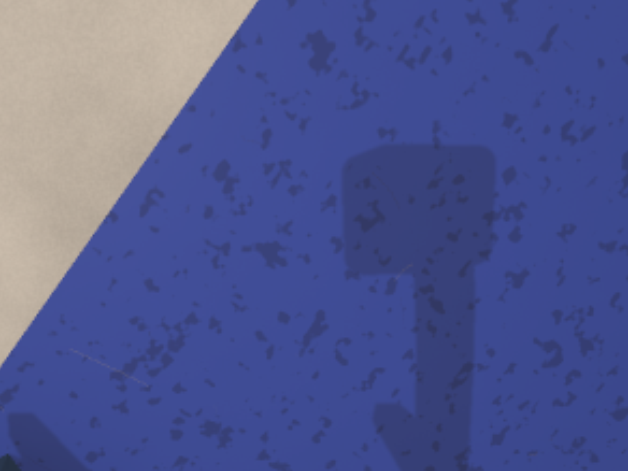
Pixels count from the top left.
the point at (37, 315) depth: 12.5 centimetres.
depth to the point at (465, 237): 15.0 centimetres.
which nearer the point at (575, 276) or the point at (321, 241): The point at (321, 241).
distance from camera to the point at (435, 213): 14.6 centimetres.
